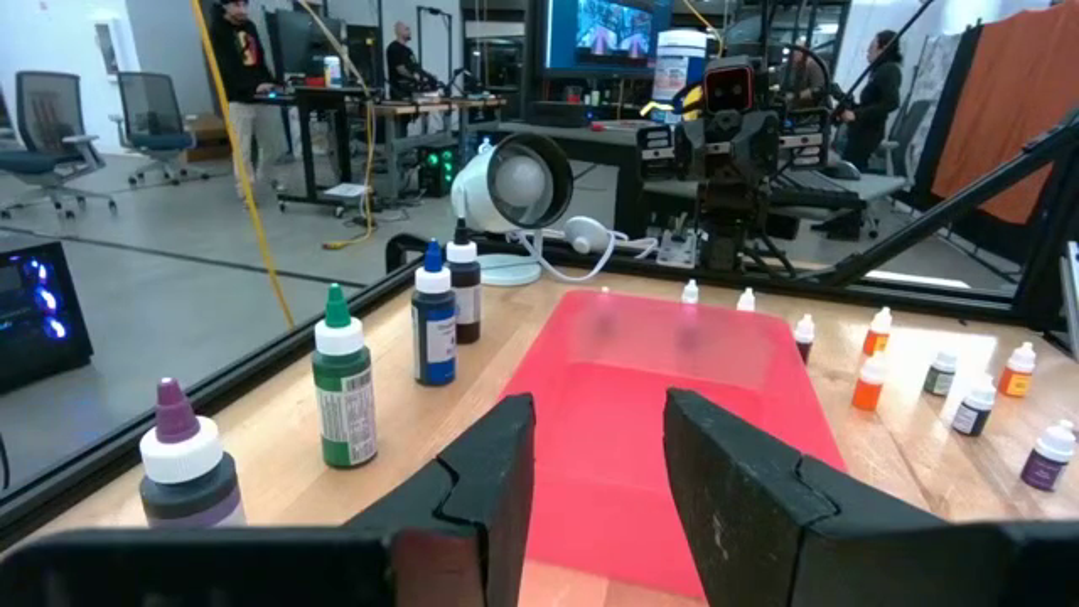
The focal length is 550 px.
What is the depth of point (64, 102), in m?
3.357
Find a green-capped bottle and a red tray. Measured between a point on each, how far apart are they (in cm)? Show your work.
Green-capped bottle: at (343, 354), depth ≈ 31.9 cm
Red tray: at (624, 346), depth ≈ 47.2 cm
Gap across the image ≈ 18.7 cm
Depth gap = 47.2 - 31.9 = 15.3 cm
Total distance = sqrt(gap across the image^2 + depth gap^2) = sqrt(18.7^2 + 15.3^2) = 24.2 cm
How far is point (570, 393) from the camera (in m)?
0.444
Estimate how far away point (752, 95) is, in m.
0.533
